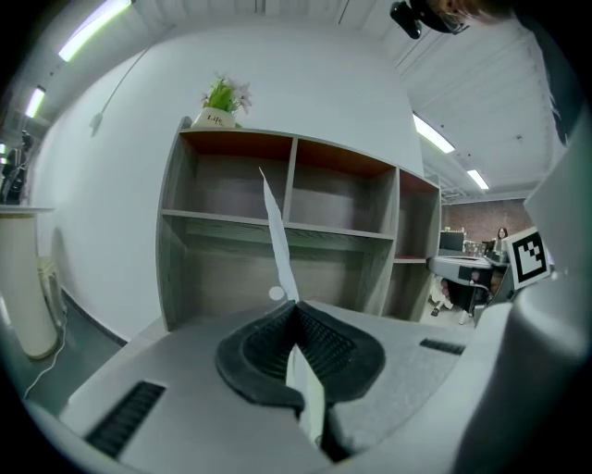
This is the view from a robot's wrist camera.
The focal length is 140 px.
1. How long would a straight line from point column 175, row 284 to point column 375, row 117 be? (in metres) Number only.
0.99
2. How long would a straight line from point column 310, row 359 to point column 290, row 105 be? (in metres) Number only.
0.67
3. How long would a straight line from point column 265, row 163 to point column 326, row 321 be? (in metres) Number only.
0.44
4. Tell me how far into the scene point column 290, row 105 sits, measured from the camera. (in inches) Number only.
16
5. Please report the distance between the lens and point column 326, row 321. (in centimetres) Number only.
7
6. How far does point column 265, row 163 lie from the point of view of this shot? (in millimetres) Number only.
400
